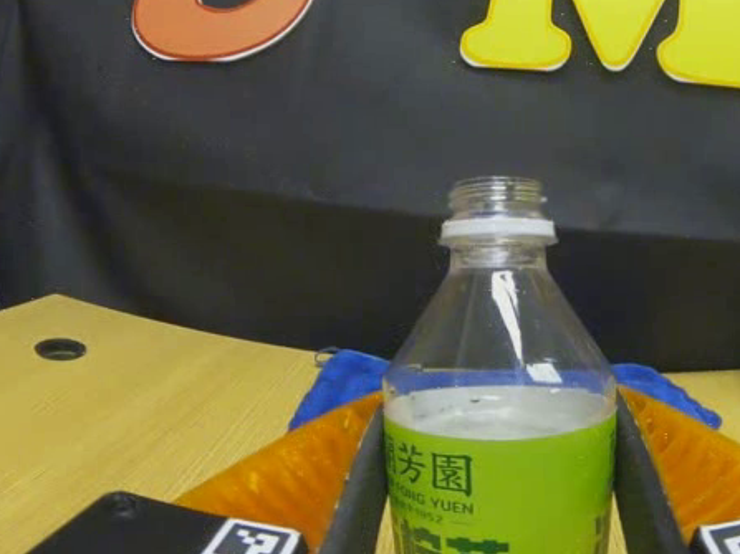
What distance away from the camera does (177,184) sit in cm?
56.6

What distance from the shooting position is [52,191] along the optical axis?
2.041 ft

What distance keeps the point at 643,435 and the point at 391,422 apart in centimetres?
6.4

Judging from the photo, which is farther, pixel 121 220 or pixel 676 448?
pixel 121 220

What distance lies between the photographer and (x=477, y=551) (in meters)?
0.114

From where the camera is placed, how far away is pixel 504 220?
0.435 feet

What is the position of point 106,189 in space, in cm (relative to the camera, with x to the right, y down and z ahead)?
(-33.5, -10.5, 59.7)

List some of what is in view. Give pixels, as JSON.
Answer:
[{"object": "water bottle", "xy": [499, 510]}]

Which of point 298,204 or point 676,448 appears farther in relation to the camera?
point 298,204

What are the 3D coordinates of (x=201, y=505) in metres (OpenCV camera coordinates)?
(-0.039, 0.057, 0.103)

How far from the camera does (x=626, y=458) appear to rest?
0.115 metres

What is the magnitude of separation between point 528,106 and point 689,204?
18.6cm

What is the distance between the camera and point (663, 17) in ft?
1.255

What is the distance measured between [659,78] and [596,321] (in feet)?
0.908

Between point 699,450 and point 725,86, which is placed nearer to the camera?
point 699,450

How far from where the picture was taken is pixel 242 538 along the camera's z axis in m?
0.083

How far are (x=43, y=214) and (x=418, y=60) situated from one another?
21.71 inches

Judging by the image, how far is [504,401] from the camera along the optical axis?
0.116 metres
